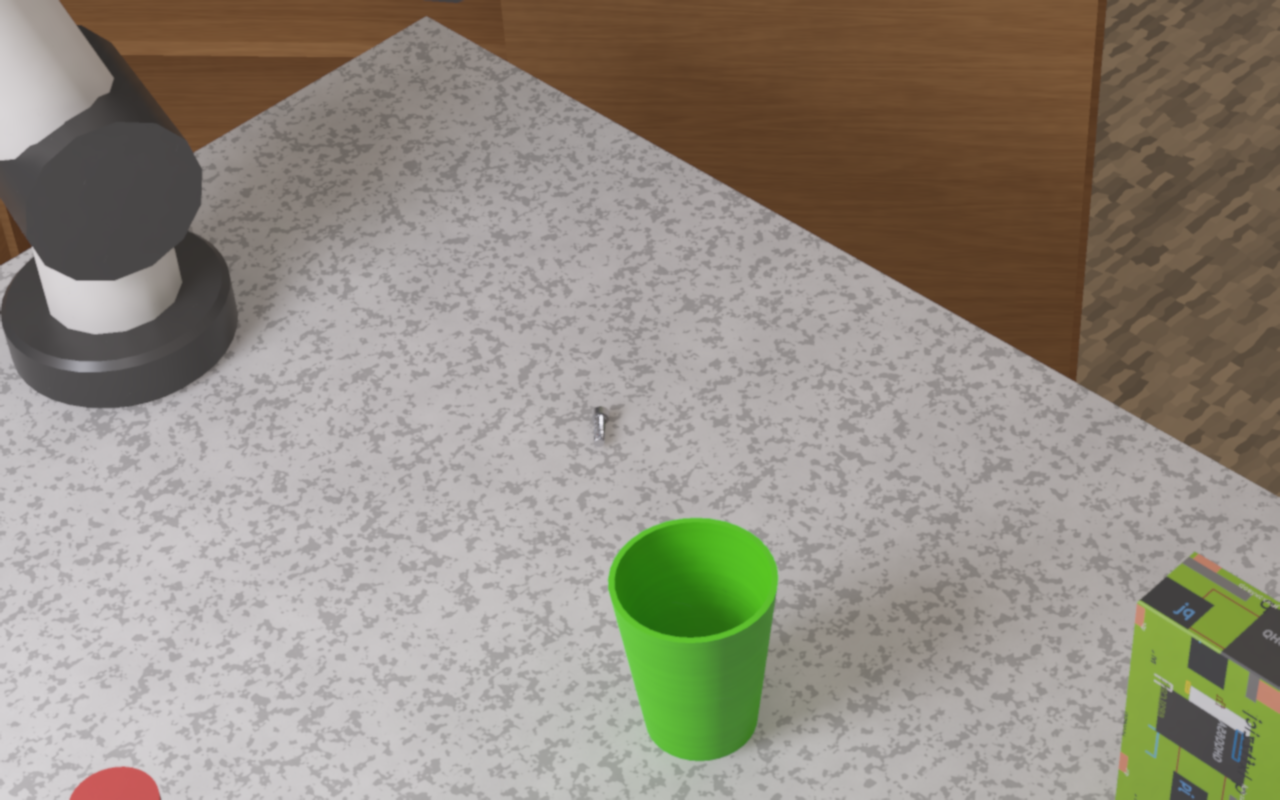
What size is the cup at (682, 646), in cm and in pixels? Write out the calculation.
Actual size: about 11.3 cm
Edge pixels: (667, 752), (702, 518)
Size in pixels = sqrt((702 - 667)^2 + (752 - 518)^2) = 237 px
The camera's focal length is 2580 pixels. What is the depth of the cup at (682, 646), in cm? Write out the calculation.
Depth = focal length * actual size / size in pixels = 2580 * 11.3 / 237 = 123.0 cm
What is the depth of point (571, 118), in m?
1.593
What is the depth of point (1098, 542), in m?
1.307
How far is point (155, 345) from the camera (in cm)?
140.6
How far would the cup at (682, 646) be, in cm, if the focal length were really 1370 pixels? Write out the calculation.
Depth = focal length * actual size / size in pixels = 1370 * 11.3 / 237 = 65.3 cm
